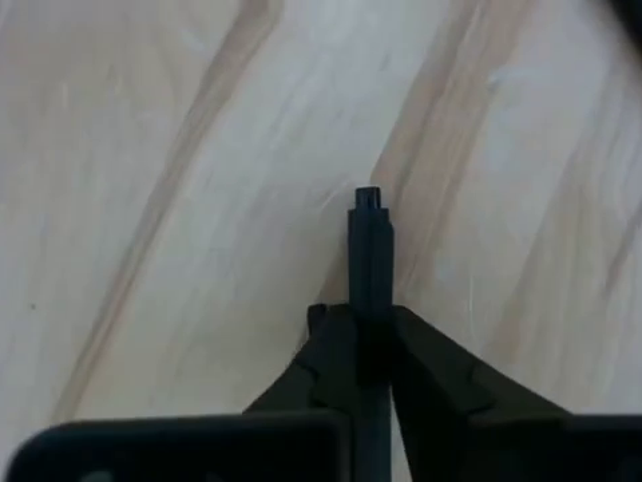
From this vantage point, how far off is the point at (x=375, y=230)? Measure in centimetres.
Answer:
about 8.7cm
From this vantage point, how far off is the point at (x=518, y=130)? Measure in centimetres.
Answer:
about 8.7cm
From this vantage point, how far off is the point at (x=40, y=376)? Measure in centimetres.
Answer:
about 8.3cm
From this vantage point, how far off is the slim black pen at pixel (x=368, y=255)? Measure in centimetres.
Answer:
about 8.7cm
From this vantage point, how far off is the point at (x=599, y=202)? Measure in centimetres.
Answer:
about 9.0cm
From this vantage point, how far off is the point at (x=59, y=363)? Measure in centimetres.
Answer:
about 8.3cm
